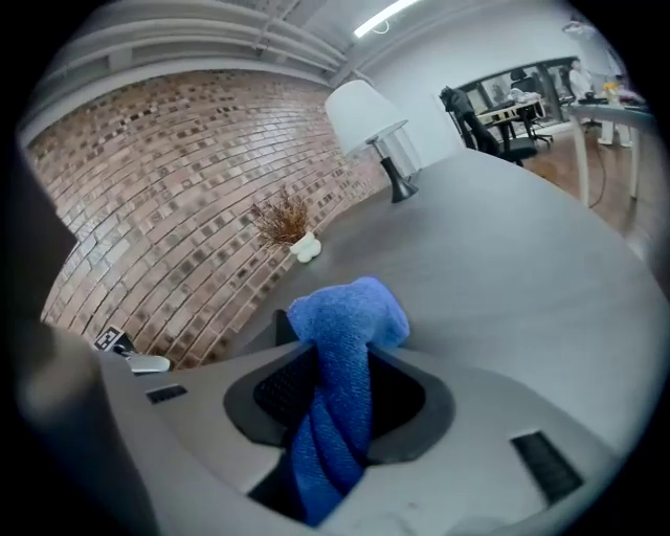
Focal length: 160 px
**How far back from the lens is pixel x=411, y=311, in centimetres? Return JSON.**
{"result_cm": 16.1}

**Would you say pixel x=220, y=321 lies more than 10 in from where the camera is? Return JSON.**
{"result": true}

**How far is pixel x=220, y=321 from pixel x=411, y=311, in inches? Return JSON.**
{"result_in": 27.0}

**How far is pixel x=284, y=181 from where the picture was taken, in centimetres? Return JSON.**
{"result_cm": 87.2}

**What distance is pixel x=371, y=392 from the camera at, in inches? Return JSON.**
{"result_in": 3.4}

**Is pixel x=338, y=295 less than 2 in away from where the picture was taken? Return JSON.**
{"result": false}

